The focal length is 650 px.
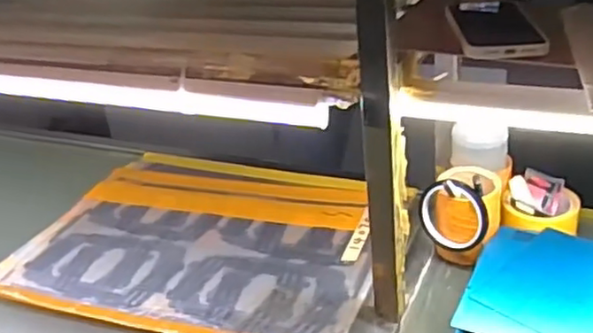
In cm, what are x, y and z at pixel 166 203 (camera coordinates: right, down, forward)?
(-20.4, 5.8, 101.9)

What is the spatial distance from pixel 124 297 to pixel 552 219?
556 millimetres

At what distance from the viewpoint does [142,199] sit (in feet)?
3.399

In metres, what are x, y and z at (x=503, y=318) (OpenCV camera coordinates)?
(0.217, 0.159, 0.678)

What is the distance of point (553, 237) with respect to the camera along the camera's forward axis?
2.628 feet

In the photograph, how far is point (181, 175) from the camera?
1108 mm

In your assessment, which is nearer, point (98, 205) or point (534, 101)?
point (534, 101)

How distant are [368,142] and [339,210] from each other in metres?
0.312

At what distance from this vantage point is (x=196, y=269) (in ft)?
2.855

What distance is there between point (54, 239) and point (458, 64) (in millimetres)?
631

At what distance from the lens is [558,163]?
0.826 metres

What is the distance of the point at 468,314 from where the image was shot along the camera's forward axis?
68.9cm

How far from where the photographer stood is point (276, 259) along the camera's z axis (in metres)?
0.872

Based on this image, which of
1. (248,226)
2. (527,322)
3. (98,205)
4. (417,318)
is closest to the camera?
(527,322)

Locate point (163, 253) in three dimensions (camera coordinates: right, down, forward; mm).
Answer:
(-187, 122, 908)

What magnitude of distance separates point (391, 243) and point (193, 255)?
1.042 ft

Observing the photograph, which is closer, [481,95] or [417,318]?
[417,318]

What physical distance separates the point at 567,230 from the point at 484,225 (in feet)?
0.406

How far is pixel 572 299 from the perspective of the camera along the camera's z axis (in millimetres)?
704

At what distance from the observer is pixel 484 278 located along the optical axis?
739 mm

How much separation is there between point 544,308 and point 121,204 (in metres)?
0.651

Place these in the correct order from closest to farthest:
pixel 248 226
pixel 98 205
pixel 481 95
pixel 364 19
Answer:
pixel 364 19
pixel 481 95
pixel 248 226
pixel 98 205

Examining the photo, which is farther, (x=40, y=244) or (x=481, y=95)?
(x=40, y=244)
